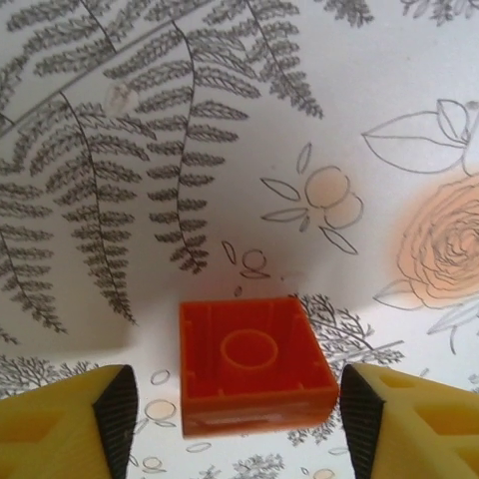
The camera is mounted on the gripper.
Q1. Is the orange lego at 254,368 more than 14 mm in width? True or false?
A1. True.

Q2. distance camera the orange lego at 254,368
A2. ~80 mm.

